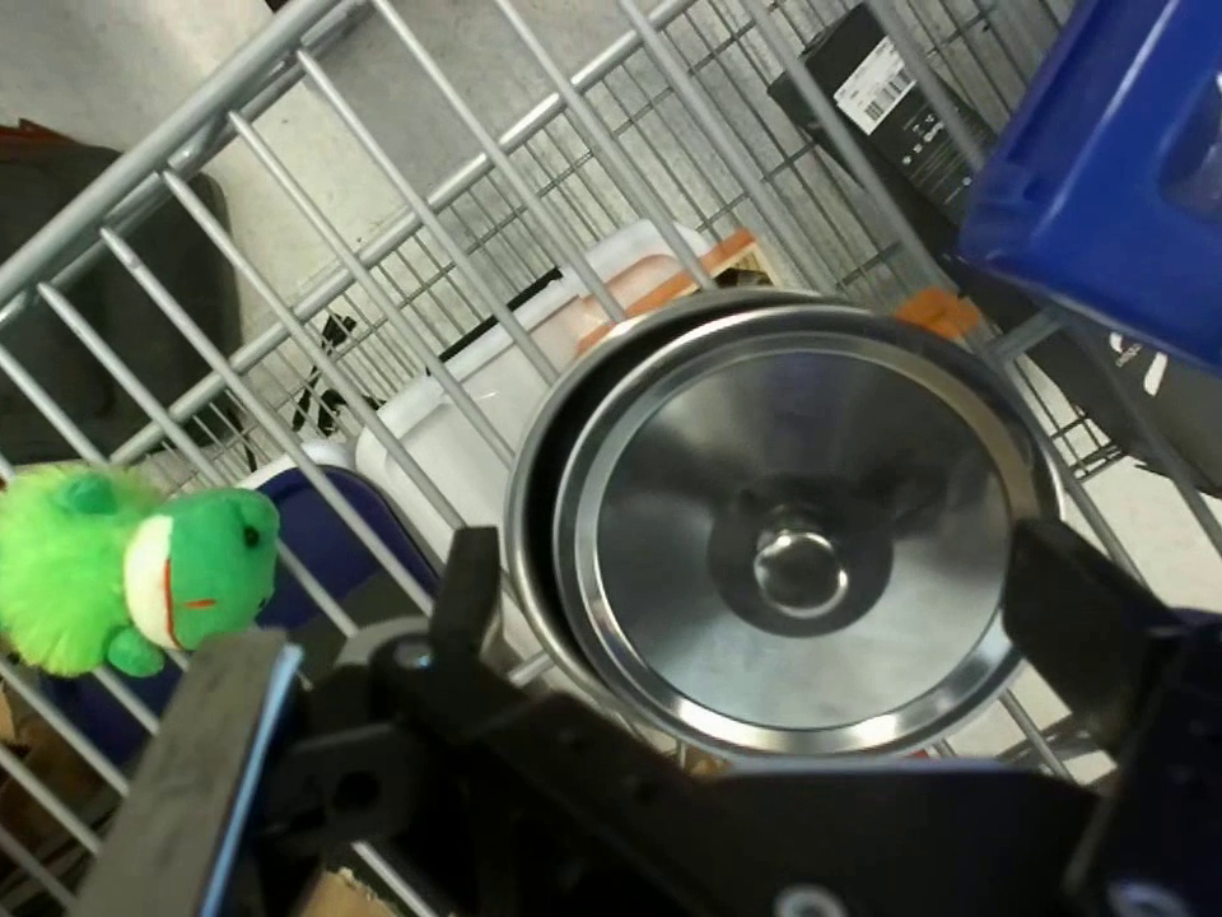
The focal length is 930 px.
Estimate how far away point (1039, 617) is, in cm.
14.0
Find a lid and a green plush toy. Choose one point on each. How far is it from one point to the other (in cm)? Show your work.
Lid: at (693, 473), depth ~ 19.2 cm
Green plush toy: at (82, 572), depth ~ 20.4 cm
Offset across the image ~ 13.4 cm
Depth offset = 20.4 - 19.2 = 1.2 cm
Total distance = sqrt(offset across the image**2 + depth offset**2) = sqrt(13.4**2 + 1.2**2) = 13.5 cm
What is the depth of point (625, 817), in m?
0.083
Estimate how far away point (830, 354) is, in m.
0.176
